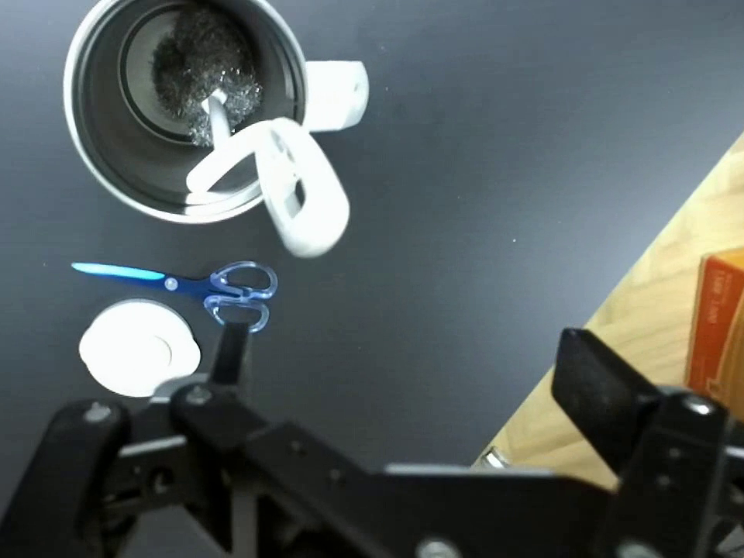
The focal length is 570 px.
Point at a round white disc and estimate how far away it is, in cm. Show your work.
Pixel: (136, 353)
Opposite edges: (89, 372), (186, 321)
Apparent span = √((186 - 89)² + (372 - 321)²) = 110 px
Real span ≈ 9.1 cm
Distance = focal length · real span / apparent span = 570 · 9.1 / 110 = 47.2 cm
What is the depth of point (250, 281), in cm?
47.8
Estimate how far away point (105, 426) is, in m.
0.103
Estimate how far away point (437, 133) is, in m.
0.459
